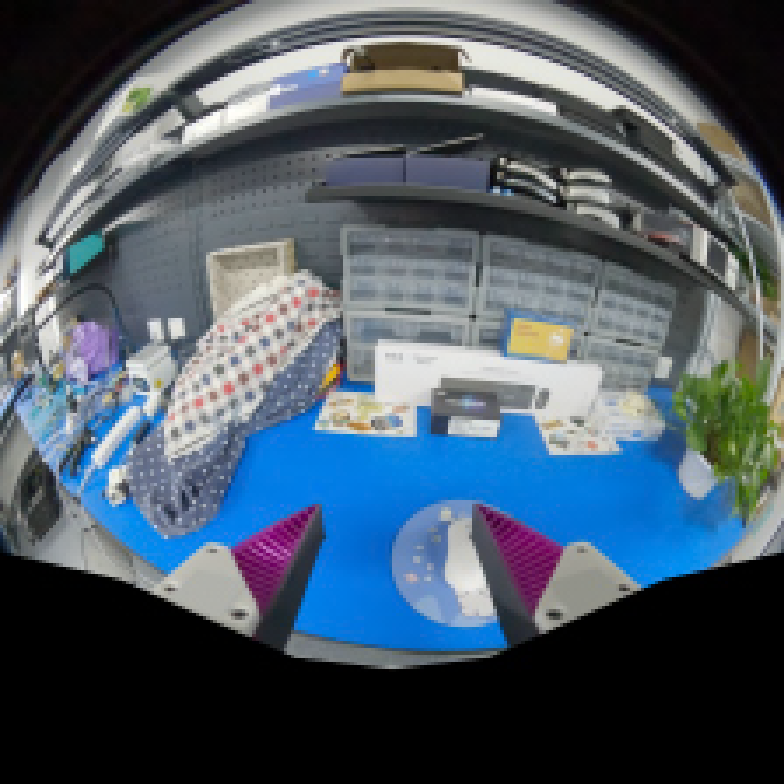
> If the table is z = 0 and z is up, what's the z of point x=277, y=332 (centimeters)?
It's 18.2 cm up.
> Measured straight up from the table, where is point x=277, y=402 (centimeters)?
Its height is 5.0 cm.
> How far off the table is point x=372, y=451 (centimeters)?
It's 0.0 cm up.
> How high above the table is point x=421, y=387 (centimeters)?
It's 5.1 cm up.
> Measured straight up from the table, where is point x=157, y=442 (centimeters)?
It's 4.4 cm up.
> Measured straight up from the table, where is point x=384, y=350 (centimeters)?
It's 13.1 cm up.
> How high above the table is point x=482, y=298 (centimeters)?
Its height is 24.4 cm.
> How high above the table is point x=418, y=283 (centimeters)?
Its height is 26.3 cm.
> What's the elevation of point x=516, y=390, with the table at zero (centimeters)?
It's 6.6 cm up.
